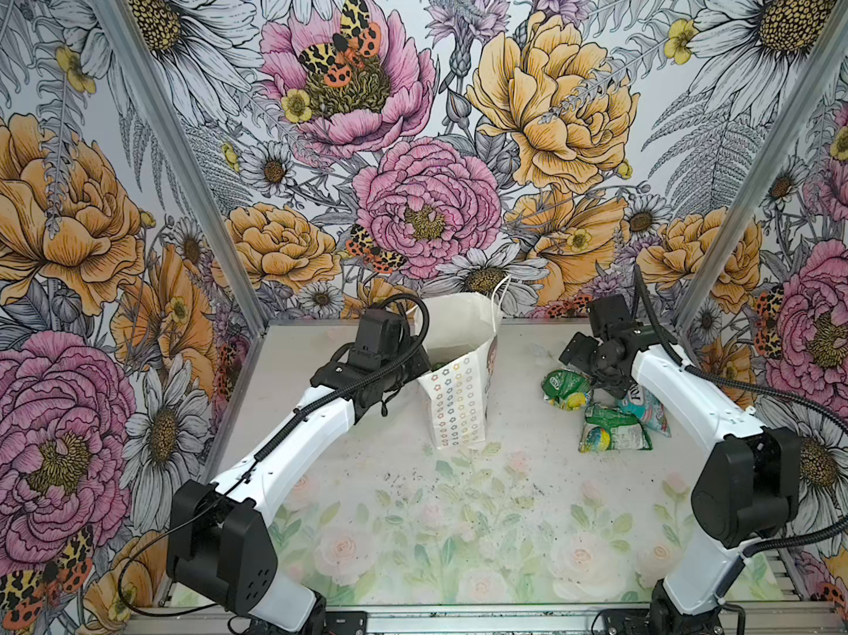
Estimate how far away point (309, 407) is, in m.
0.534
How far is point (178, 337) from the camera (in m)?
0.912
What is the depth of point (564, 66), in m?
0.807
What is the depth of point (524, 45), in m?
0.786
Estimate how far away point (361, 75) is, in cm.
81.3
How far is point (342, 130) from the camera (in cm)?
88.6
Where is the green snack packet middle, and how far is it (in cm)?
(626, 433), 95.5 cm
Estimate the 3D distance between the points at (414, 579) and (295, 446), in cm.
45.2
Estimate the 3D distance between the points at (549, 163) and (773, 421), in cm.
72.2
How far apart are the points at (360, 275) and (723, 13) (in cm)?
88.7
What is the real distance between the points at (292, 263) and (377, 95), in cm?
47.0
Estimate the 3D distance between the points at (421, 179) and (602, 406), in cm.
64.2
